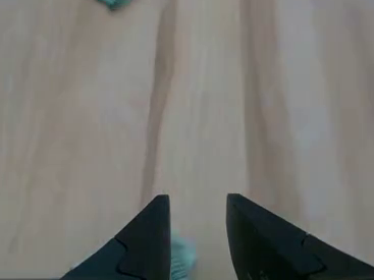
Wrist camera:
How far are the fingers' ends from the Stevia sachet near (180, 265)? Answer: The Stevia sachet near (180, 265) is 35 millimeters away.
